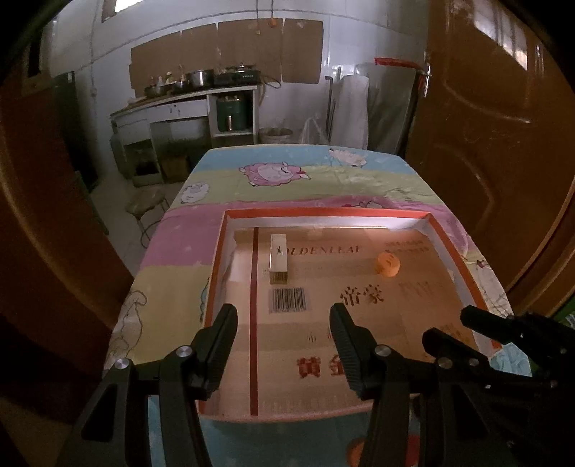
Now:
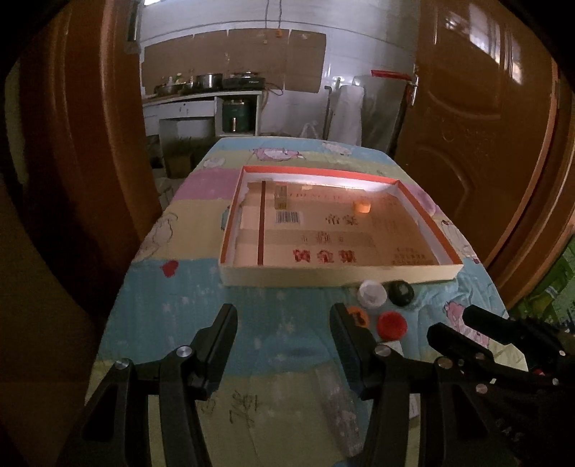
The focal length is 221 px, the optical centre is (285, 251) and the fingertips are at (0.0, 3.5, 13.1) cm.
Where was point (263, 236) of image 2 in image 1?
[255, 336]
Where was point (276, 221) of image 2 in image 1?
[274, 309]
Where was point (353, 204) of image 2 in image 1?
[377, 263]
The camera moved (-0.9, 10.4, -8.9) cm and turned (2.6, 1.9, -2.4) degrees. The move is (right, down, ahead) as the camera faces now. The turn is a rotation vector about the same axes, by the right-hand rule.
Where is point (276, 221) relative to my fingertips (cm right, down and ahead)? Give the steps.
Match in image 1: (274, 309)
Lens distortion: small
Without the rotation = (274, 309) rotated by (-2.6, -1.9, 2.4) degrees = (264, 319)
Shift in y = 319 - 221 = 98 px
Pixels from centre = 319 - 251 = 68 px
Depth = (focal length * move down - pixels from centre * move ahead) / shift = (221 * 10.4 - 68 * (-8.9)) / 98 = (2298.4 - (-605.2)) / 98 = 2903.6 / 98 = 29.6 cm
Right of the camera ~ -1.1 cm
Down from the camera ~ -3.9 cm
Offset = (right, down, depth) - fingertips = (-1.1, -3.9, 29.6) - (0.0, 3.5, 13.1) = (-1.1, -7.4, 16.5) cm
Would the fingertips close on that exact spot? no
